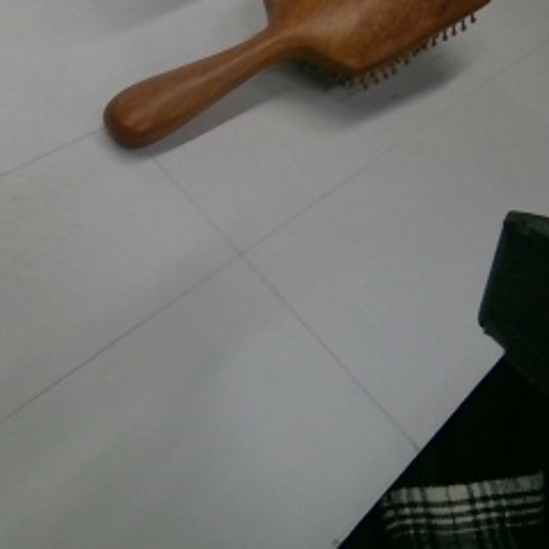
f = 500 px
Question: Moving the handle toward the hairbrush: is that a move to the left or to the right in this view?
Answer: right

Question: width of the handle more than 0.04m?
Answer: nope

